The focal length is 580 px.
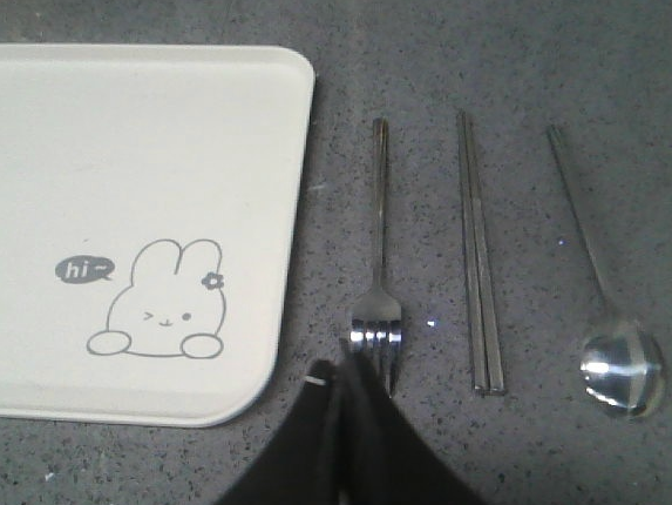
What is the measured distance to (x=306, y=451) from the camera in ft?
0.261

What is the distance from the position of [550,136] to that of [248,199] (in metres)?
0.188

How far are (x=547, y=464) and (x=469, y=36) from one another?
29.6 centimetres

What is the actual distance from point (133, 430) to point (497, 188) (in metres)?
0.231

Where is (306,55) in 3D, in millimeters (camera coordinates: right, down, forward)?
(-21, -140, 411)

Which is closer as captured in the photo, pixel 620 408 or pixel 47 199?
pixel 620 408

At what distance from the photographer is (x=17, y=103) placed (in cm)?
39.0

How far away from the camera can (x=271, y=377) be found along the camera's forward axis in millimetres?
276

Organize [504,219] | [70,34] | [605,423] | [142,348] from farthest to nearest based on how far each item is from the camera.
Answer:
[70,34] → [504,219] → [142,348] → [605,423]

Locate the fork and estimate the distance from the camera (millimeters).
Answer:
(379, 282), 299 millimeters

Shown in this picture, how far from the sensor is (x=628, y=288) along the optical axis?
295 millimetres

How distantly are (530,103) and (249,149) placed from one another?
0.599 feet

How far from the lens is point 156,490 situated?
25.1 centimetres

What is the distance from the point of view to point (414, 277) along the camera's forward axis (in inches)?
11.97

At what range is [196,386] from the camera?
0.274 m

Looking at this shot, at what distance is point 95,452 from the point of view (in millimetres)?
261

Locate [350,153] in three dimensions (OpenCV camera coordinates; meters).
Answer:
(0.009, -0.061, 0.356)

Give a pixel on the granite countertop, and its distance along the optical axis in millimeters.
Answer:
(523,469), 249 millimeters

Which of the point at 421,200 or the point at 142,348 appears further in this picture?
the point at 421,200
